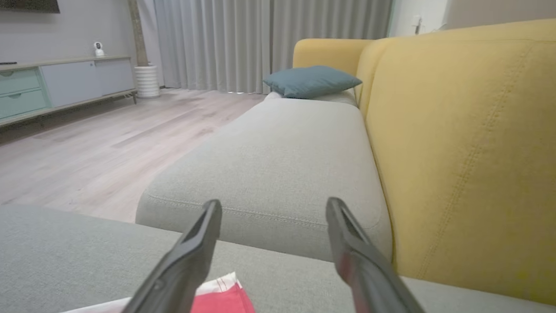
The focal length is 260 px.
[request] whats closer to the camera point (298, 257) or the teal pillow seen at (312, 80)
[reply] point (298, 257)
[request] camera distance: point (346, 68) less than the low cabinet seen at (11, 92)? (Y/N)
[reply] N
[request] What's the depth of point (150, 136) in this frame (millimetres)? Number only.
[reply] 1944
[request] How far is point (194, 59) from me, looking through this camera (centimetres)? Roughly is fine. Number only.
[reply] 378
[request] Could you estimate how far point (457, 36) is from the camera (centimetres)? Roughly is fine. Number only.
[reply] 54
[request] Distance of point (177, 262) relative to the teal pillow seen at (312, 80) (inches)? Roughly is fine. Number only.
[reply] 62
